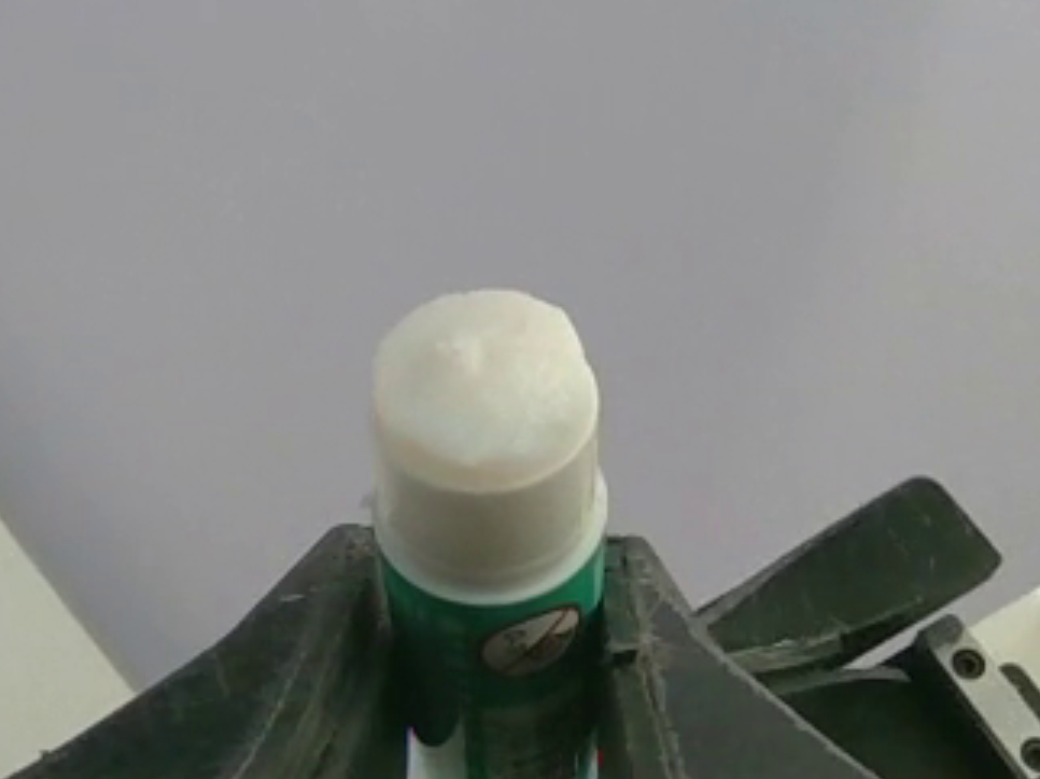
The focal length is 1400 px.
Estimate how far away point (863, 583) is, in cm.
24.1
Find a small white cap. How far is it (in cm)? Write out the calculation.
Pixel: (489, 502)
Edges: (484, 292), (493, 592)
Size in pixels = √((493 - 484)² + (592 - 292)²) = 300 px
Real size ≈ 2.4 cm
Distance = focal length × real size / size in pixels = 1400 × 2.4 / 300 = 11.2 cm
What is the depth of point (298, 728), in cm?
9.1
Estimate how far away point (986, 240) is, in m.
0.850
